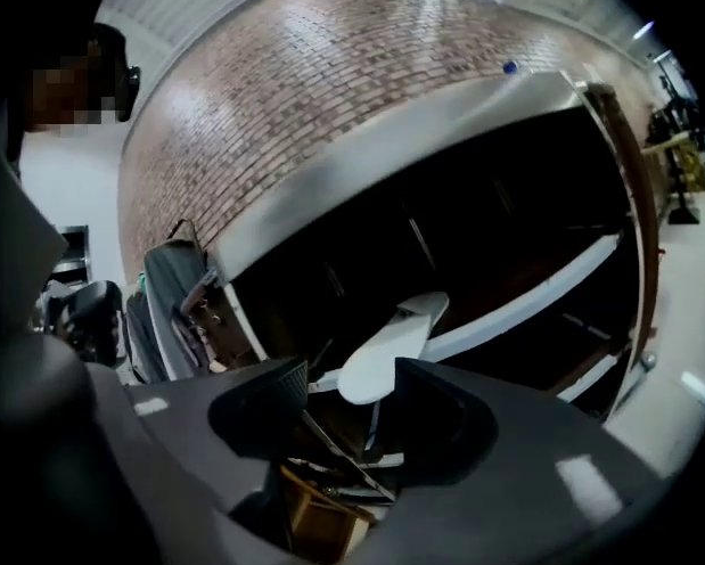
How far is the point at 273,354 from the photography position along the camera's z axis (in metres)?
0.289

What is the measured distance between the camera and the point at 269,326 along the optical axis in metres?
0.304

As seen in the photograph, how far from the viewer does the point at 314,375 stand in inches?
12.24

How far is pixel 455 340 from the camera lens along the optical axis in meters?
0.238
